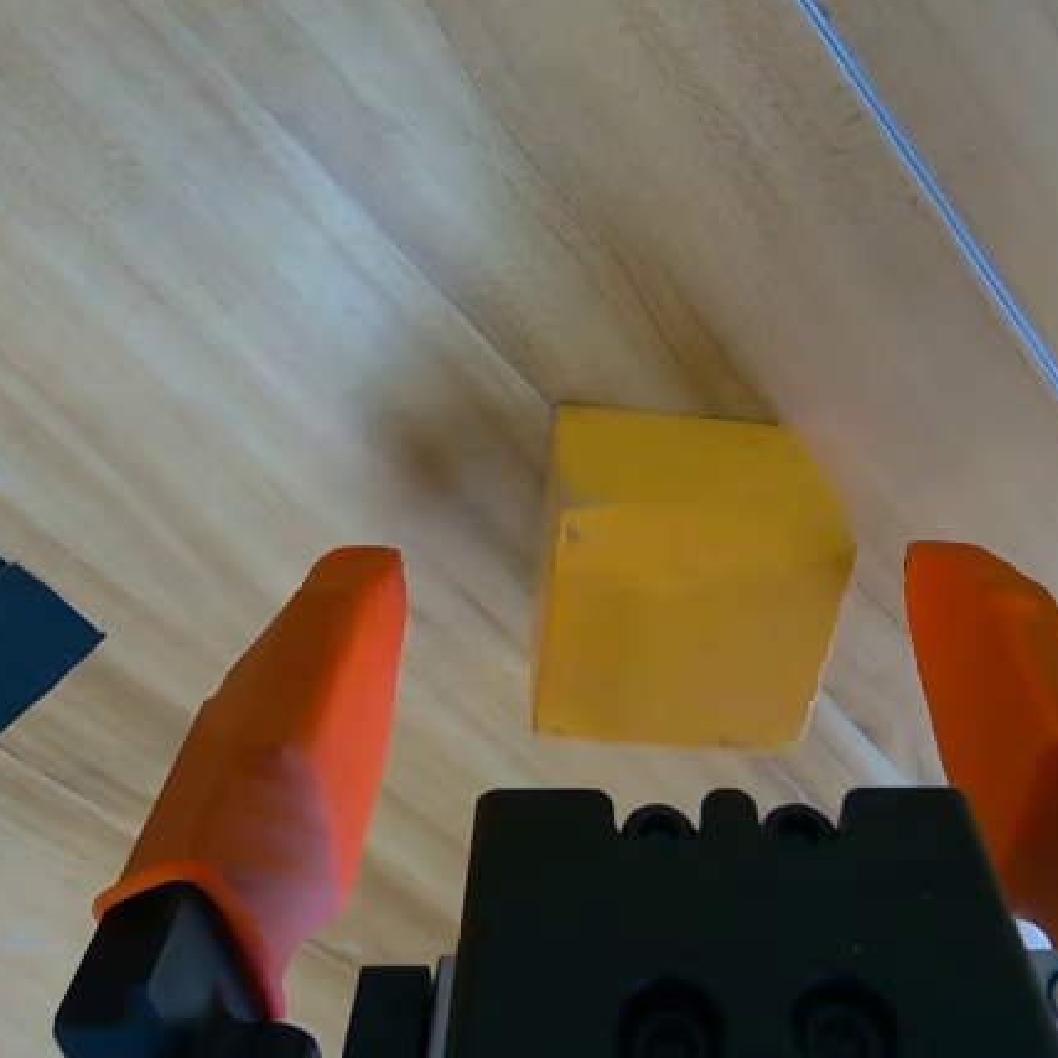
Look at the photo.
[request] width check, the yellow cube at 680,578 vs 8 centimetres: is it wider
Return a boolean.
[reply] False
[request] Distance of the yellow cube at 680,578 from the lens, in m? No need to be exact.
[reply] It's about 0.13 metres away.
